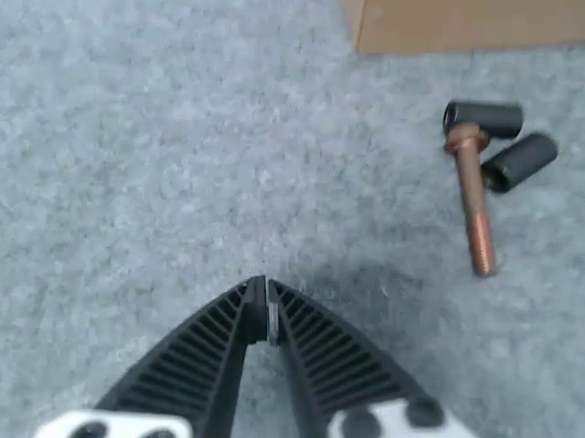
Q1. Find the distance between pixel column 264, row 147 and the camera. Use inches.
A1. 8.4

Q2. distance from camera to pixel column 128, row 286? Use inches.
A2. 7.0

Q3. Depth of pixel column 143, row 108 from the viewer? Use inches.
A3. 8.8

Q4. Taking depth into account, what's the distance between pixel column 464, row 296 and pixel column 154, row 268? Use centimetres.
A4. 13.6

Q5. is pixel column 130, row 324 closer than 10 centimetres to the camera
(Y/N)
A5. N

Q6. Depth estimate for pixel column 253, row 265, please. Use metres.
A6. 0.184

